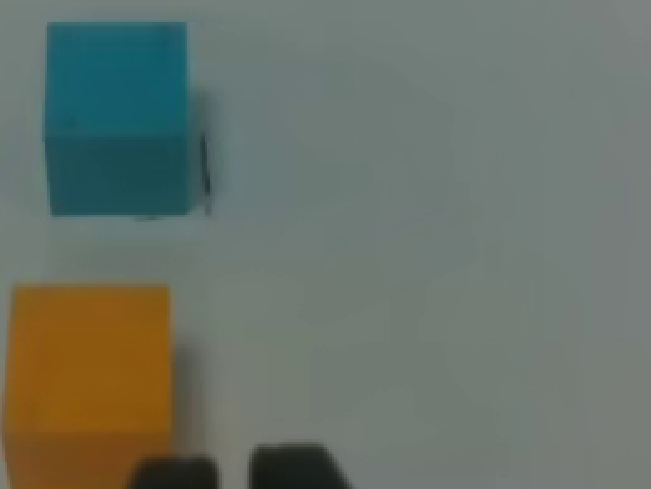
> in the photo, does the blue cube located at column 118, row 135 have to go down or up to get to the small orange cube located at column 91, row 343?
down
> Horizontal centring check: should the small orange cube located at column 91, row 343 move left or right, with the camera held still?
right
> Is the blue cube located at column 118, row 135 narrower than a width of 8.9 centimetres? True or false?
true
